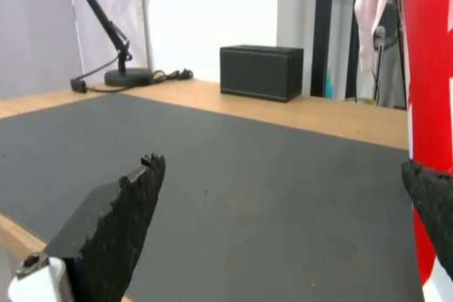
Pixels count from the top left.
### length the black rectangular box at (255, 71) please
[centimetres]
22.4

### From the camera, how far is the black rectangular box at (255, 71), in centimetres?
74.4

